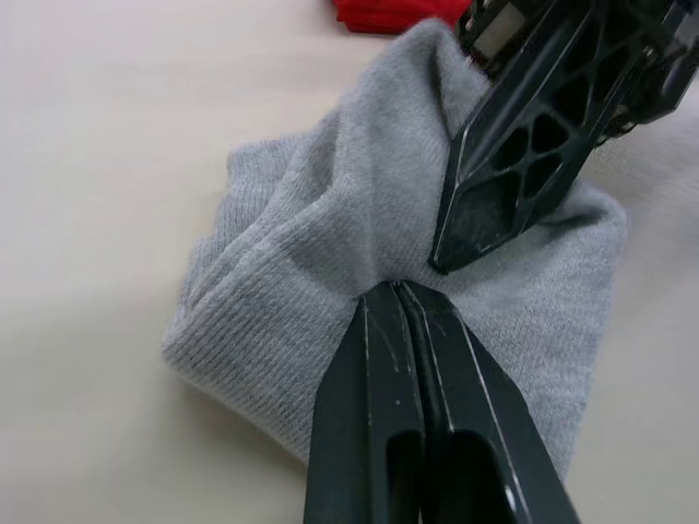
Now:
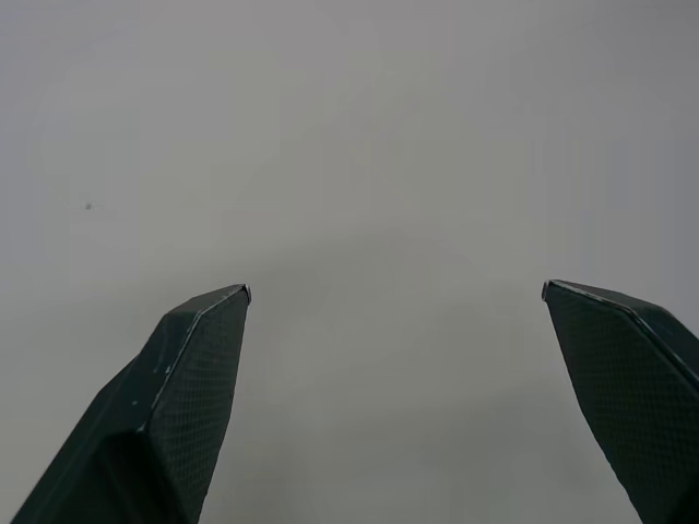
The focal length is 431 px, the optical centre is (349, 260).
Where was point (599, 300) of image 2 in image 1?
on the gripper
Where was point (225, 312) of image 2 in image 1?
on the gripper
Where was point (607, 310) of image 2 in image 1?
on the gripper
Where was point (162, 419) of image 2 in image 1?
on the gripper
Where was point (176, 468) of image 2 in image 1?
on the gripper
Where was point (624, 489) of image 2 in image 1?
on the gripper
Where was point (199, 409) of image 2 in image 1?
on the gripper
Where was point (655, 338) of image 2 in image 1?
on the gripper
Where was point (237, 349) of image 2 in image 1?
on the gripper
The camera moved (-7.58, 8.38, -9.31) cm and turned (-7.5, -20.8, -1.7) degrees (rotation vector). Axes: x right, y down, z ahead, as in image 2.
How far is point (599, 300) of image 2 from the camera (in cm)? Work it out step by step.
Same point in image 1: it moves with the camera, so can't triangulate
Estimated depth ≈ 7.8 cm
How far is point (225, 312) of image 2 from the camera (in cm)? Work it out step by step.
Same point in image 1: it moves with the camera, so can't triangulate
Estimated depth ≈ 8.6 cm
